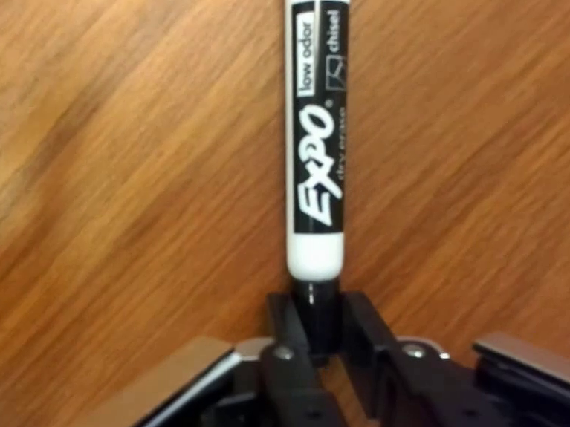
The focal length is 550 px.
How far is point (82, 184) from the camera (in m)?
0.18
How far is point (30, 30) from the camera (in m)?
0.17
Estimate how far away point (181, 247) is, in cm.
18.3
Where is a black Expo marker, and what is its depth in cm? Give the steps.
Position in the image: (316, 184)
Edge pixels: (286, 175), (344, 176)
Apparent span = √((344 - 286)² + (176 - 175)²) = 58 px
True span ≈ 1.7 cm
Depth = focal length · true span / apparent span = 550 · 1.7 / 58 = 16.1 cm
